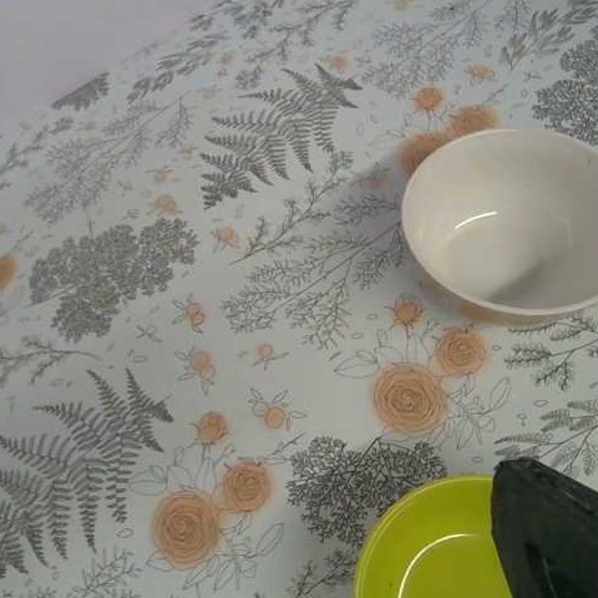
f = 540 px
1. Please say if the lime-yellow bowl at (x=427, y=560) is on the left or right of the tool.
right
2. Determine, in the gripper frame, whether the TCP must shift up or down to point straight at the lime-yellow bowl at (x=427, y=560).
down
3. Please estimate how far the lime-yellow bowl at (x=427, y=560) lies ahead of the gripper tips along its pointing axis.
4.4 inches
